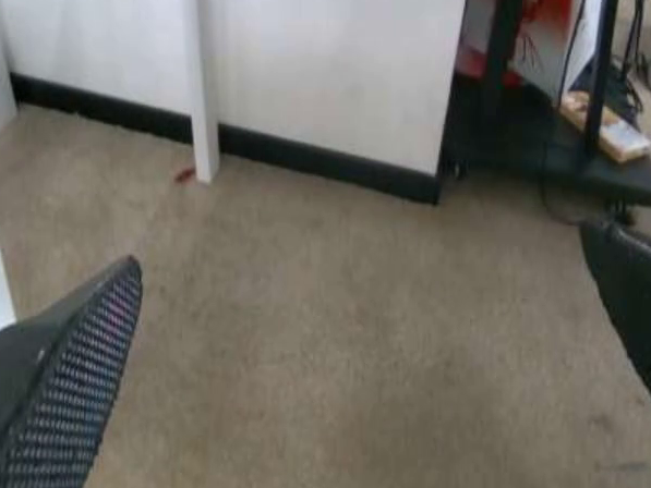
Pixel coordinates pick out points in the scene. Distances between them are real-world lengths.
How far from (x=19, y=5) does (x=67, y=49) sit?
104 mm

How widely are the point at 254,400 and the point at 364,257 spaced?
0.920 feet

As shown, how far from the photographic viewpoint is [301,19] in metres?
0.88

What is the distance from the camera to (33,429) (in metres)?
0.08

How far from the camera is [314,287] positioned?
0.84 m

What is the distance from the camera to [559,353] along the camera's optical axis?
802 mm

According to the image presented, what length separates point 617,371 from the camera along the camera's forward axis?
31.10 inches

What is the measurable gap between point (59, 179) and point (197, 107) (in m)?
0.28

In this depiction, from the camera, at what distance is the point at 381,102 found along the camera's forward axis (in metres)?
0.93

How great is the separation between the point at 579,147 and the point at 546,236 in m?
0.17

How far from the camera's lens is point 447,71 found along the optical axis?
87.6 centimetres

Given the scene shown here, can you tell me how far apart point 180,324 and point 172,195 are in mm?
240

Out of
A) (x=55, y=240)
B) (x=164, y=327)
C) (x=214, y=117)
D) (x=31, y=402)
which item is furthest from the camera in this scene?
(x=214, y=117)

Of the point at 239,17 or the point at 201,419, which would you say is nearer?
the point at 201,419

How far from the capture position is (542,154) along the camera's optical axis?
3.300 ft

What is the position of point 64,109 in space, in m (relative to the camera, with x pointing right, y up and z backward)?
(-0.537, 0.208, -1.068)

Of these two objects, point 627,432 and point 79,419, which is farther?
point 627,432

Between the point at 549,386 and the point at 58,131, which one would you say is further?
the point at 58,131

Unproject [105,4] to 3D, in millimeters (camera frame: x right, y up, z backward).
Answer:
(-404, 329, -946)

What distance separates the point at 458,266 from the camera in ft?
2.95

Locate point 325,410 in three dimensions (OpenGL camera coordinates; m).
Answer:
(0.001, -0.164, -0.703)

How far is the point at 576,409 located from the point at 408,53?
47.6cm

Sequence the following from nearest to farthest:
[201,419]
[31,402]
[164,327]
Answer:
[31,402] → [201,419] → [164,327]
